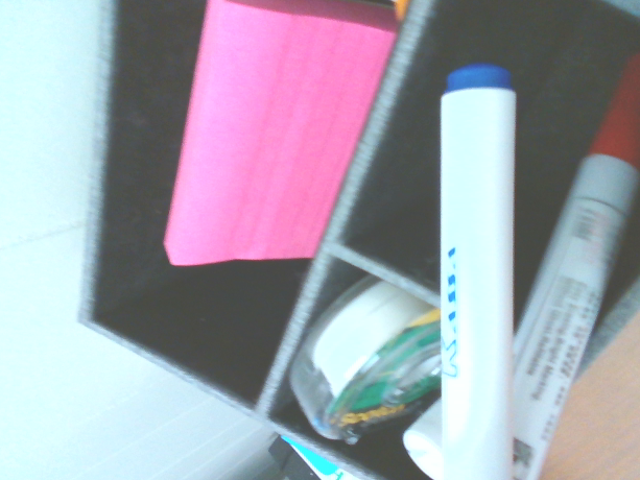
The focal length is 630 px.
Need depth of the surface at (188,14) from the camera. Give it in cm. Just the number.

18.0

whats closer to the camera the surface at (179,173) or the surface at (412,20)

surface at (412,20)

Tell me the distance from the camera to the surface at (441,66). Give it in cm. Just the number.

15.7

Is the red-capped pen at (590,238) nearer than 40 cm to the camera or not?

yes

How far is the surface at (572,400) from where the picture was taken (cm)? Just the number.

24.8

